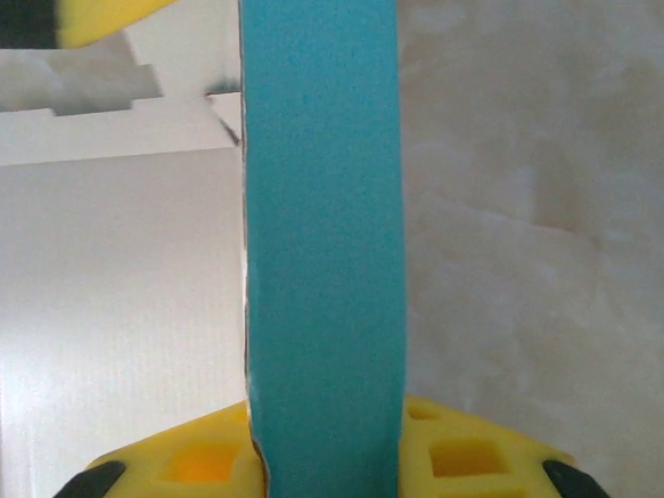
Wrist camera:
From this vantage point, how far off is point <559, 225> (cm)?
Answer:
20.2 centimetres.
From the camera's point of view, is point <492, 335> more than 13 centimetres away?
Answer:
Yes.
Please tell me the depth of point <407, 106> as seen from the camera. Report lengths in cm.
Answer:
20.9 centimetres.
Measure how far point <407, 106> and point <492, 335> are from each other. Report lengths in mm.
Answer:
112 millimetres.
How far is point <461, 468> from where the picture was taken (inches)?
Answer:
2.8 inches.
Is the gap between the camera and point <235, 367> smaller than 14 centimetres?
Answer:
No.
